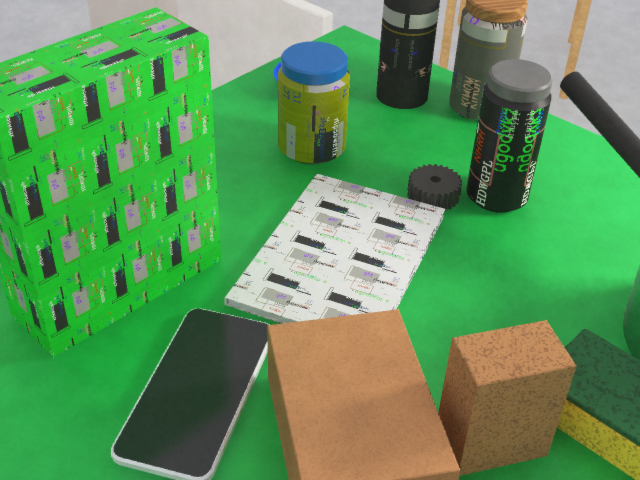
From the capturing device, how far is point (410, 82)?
3.193 ft

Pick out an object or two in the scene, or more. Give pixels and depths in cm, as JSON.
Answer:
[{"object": "jar", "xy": [483, 48], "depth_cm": 91.7}, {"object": "book", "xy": [337, 254], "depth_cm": 78.6}]

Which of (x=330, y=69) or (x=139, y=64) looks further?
(x=330, y=69)

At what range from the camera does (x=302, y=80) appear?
0.842 meters

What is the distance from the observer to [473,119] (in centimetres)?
97.3

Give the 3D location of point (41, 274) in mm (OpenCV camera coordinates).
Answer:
(-204, 25, 642)

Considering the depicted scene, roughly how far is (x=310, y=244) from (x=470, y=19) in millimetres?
309

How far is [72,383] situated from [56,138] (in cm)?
19.8

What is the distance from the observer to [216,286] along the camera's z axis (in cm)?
76.2

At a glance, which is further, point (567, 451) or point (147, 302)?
point (147, 302)

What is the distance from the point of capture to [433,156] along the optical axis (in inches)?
36.40

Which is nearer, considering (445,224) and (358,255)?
(358,255)

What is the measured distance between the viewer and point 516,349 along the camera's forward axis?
581mm

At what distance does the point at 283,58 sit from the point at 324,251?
0.202 m

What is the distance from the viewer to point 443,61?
272.5 centimetres

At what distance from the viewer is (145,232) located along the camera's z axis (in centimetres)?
69.9

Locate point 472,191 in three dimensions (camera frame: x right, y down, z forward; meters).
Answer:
(0.148, -0.047, 0.853)

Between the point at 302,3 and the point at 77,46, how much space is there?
1385mm
